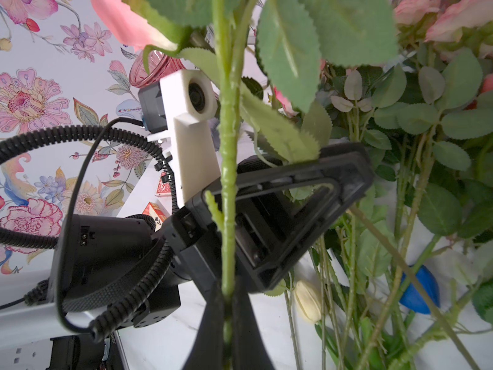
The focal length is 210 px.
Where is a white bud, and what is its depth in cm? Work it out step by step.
Pixel: (307, 296)
Endpoints: (296, 303), (320, 298)
Span in the image = sqrt((320 - 296)^2 + (303 - 298)^2) = 25 px
Real span: about 2.9 cm
Depth = focal length * real span / span in the image = 210 * 2.9 / 25 = 24.4 cm
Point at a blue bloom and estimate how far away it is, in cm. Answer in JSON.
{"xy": [49, 185], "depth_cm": 55.5}
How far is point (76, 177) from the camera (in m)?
0.585
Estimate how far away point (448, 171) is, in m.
0.209
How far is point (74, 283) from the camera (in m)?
0.134
